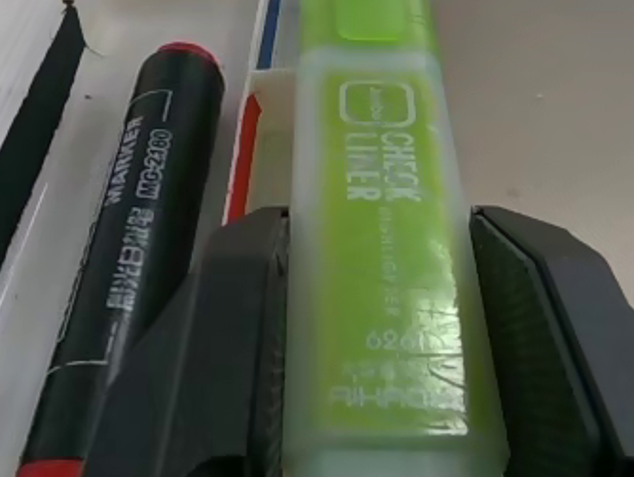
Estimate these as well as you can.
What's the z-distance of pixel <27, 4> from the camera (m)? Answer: 0.177 metres or so.
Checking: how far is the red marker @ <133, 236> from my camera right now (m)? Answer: The depth is 0.134 metres.
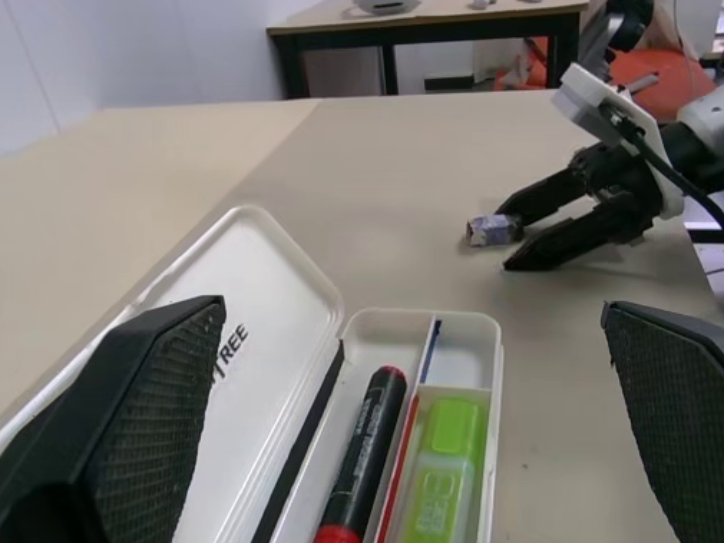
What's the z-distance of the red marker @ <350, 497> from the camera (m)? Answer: 0.232 metres or so.
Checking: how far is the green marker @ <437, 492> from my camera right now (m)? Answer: The depth is 0.232 metres.
